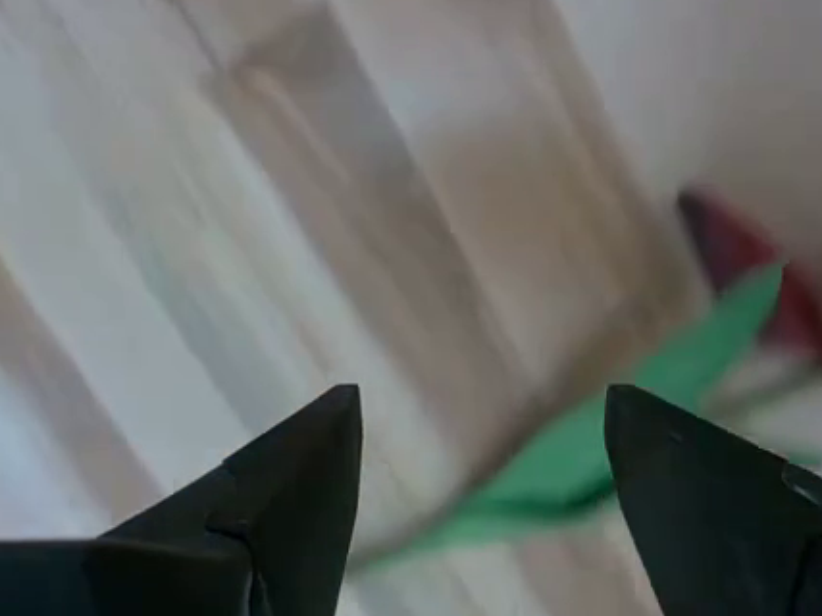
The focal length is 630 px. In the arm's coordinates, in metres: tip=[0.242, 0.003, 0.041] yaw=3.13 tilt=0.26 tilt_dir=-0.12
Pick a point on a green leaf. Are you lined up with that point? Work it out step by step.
Green leaf: pixel (570, 461)
Going straight down, the gripper lands at: (519, 325)
Offset right in the picture ~ 0.014 m
Offset up in the picture ~ -0.036 m
Picture right, in the arm's axes = (cos(yaw), sin(yaw)) = (cos(3.13), sin(3.13)) = (-1.000, 0.012)
Picture up, in the arm's axes = (-sin(yaw), cos(yaw)) = (-0.012, -1.000)
Move = offset right * picture right + offset up * picture up = 0.014 * (-1.000, 0.012) + (-0.036) * (-0.012, -1.000) = (-0.014, 0.036) m
Target = tip + move = (0.242, 0.003) + (-0.014, 0.036) = (0.228, 0.039) m
Length of the move = sqrt((-0.014)**2 + 0.036**2) = 0.039 m
Lined up (within 0.02 m)? 0.039 >= 0.02, so no
